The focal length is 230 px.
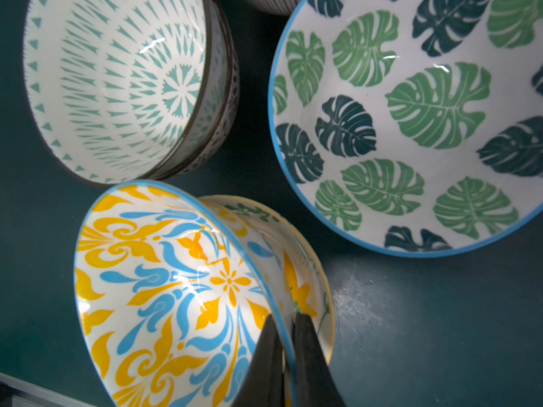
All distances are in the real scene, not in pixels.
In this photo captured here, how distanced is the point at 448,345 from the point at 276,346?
0.493 feet

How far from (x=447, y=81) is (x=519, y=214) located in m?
0.076

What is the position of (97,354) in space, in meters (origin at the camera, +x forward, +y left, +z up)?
(0.123, 0.091, -0.073)

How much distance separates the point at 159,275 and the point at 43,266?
0.182 m

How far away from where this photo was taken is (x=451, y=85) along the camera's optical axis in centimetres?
12.3

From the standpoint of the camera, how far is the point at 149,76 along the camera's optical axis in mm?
168

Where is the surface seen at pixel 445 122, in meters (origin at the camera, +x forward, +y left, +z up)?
(0.127, -0.100, 0.043)

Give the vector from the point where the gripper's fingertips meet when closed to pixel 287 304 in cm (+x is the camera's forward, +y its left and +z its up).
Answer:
(-1.3, 0.2, 1.6)

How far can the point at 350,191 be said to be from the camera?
5.14 inches

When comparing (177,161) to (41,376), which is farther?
(41,376)

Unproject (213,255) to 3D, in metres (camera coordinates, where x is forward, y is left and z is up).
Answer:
(0.143, 0.036, -0.030)

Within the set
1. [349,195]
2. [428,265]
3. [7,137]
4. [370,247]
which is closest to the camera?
[370,247]

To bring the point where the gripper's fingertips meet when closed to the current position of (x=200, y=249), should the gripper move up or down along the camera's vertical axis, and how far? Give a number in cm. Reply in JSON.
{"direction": "up", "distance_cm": 2.3}

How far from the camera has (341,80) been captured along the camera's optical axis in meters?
0.136

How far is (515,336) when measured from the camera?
0.471ft

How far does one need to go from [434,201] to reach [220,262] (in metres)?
0.126

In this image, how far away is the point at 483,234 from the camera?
0.093 meters

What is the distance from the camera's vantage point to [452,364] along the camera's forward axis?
0.501ft

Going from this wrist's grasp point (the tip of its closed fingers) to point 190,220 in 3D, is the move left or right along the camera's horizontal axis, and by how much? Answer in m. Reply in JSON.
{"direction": "left", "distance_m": 0.054}

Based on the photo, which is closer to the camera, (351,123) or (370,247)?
(370,247)

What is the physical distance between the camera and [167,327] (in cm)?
14.0

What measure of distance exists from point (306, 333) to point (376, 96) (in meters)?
0.129

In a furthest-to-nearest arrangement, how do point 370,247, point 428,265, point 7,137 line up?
point 7,137, point 428,265, point 370,247

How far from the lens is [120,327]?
13.1 centimetres

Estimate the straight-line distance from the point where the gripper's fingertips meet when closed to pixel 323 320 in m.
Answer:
0.018

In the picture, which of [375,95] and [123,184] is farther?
[375,95]

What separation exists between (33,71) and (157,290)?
138mm
